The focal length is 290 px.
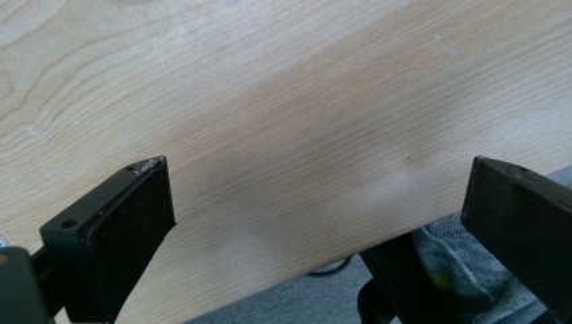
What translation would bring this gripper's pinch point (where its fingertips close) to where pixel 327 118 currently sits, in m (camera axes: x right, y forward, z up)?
(0.006, 0.002, 0.019)

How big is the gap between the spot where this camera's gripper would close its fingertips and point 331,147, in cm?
1.2

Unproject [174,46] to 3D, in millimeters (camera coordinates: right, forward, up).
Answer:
(-42, 110, 44)

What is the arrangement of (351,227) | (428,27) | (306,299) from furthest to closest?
(306,299), (351,227), (428,27)

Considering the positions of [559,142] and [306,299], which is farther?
[306,299]

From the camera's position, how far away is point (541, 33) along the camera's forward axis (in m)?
0.100

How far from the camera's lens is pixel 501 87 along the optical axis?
0.106m

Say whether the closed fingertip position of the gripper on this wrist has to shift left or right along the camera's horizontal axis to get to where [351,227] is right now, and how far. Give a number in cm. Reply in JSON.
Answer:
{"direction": "right", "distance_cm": 1.8}

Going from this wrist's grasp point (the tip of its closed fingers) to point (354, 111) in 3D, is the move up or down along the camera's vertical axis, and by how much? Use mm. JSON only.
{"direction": "up", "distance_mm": 21}

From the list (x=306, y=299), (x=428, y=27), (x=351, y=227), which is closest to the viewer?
(x=428, y=27)

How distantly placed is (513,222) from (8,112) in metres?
0.184

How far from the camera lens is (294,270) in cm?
13.5

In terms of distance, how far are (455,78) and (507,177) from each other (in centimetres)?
4.8

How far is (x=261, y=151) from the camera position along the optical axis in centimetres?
11.9

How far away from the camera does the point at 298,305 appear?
0.662m

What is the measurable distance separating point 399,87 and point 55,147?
0.474 feet

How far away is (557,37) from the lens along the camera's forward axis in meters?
0.100

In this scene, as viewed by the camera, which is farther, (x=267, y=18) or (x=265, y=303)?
(x=265, y=303)

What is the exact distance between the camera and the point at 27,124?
0.406 ft

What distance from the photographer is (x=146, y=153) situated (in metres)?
0.123

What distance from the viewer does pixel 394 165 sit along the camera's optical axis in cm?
11.7

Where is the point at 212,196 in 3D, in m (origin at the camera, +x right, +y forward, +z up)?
(-0.032, 0.126, -0.015)

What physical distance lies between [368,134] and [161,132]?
3.30 inches

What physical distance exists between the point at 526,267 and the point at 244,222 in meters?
0.096

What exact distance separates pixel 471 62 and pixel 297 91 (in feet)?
0.208

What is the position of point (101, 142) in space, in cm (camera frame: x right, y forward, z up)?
(-7.8, 12.3, 0.8)
